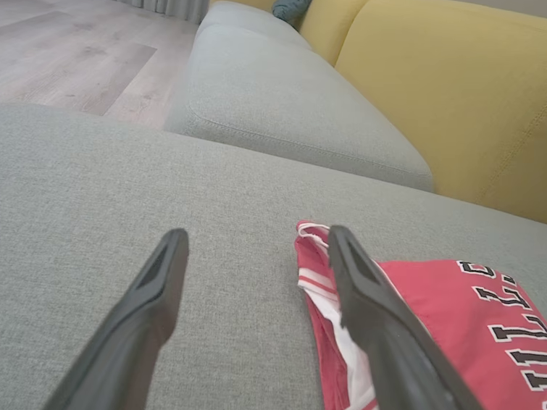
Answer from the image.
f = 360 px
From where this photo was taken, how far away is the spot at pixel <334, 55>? Approximately 168.6 centimeters.
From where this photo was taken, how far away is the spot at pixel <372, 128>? Approximately 79.4 centimeters.
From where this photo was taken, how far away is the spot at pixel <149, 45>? Approximately 224.3 centimeters.
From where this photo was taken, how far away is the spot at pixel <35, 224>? Approximately 24.5 centimeters.
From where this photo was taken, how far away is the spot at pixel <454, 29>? Approximately 89.4 centimeters.
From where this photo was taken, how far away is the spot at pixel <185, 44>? Approximately 254.8 centimeters.
